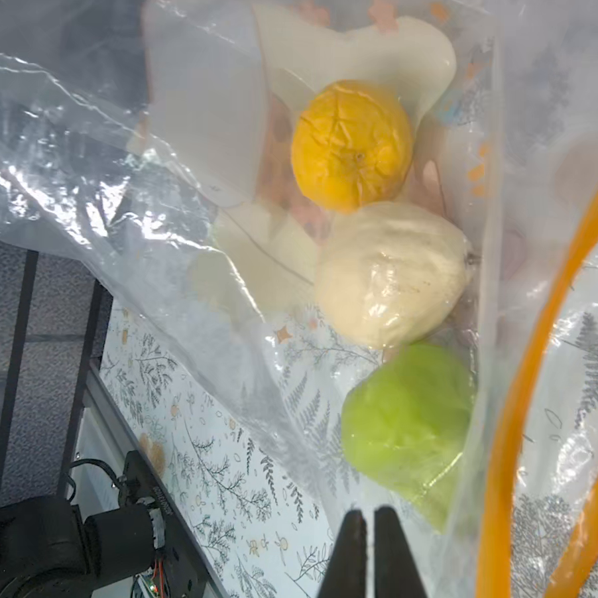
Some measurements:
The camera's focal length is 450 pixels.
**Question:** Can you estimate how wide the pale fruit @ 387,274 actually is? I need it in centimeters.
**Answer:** ~6.8cm

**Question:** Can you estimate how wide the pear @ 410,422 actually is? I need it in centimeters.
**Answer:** ~5.8cm

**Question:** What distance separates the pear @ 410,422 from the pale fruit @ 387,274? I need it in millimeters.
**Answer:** ~63mm

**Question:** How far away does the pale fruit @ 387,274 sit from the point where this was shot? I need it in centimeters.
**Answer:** ~20.9cm

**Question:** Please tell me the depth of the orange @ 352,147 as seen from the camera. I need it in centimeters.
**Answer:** ~22.4cm

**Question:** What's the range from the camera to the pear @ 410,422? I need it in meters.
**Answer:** ~0.199m

